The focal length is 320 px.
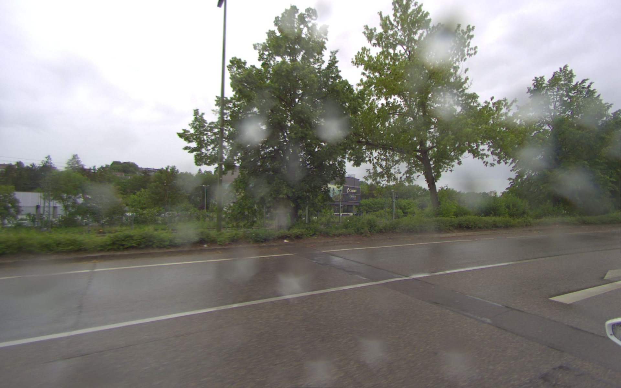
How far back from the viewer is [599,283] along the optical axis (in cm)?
572

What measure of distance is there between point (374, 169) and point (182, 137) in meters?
11.1

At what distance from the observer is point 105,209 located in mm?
48117

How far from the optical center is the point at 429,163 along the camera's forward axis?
63.1 ft

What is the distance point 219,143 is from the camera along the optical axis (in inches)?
406

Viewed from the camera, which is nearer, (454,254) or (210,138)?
(454,254)

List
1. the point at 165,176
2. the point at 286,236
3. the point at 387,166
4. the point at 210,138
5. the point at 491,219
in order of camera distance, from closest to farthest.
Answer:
1. the point at 286,236
2. the point at 210,138
3. the point at 491,219
4. the point at 387,166
5. the point at 165,176

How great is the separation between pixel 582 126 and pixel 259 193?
19295 millimetres

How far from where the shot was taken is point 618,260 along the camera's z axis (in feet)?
25.4

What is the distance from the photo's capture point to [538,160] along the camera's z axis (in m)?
21.5

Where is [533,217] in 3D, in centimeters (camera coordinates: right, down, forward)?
(1192, 110, 1719)

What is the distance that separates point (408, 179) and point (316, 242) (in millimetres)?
10228

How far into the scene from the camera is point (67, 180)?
157ft

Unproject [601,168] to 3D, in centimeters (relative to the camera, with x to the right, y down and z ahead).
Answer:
(1692, -158, 1868)

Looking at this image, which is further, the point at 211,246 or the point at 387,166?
the point at 387,166

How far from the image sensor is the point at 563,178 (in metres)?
18.3

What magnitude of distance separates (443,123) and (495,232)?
489 centimetres

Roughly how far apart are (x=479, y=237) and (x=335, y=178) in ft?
20.8

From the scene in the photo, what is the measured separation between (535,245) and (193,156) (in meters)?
11.9

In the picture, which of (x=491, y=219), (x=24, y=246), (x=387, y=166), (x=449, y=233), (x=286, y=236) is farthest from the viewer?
(x=387, y=166)

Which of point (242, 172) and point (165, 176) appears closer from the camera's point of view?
point (242, 172)

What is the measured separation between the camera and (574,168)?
19.0m

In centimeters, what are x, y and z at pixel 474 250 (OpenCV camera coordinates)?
(455, 146, 894)
